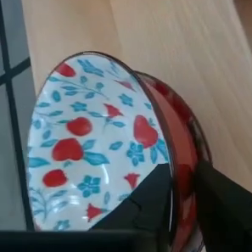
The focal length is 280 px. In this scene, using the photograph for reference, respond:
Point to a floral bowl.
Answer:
(98,139)

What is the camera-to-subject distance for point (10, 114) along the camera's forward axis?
1.997 m

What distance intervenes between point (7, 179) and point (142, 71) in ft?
6.465

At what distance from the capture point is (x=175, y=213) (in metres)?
0.091

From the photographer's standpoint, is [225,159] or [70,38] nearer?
[225,159]

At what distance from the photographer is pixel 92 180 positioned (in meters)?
0.165

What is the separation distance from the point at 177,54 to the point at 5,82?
2.090 metres

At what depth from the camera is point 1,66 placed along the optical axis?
211.3 cm

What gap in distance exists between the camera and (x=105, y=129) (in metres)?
0.161

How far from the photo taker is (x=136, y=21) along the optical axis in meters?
0.215

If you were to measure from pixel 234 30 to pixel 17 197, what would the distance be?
1954mm

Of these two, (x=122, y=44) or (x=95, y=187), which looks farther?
(x=122, y=44)

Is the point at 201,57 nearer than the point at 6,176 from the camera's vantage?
Yes

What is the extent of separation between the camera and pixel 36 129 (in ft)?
0.546

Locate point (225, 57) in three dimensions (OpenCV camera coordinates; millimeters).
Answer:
(64, -44, 170)

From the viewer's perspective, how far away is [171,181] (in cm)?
8.9

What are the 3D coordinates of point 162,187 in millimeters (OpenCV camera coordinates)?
(11, 18, 80)

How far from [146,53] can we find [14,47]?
81.25 inches
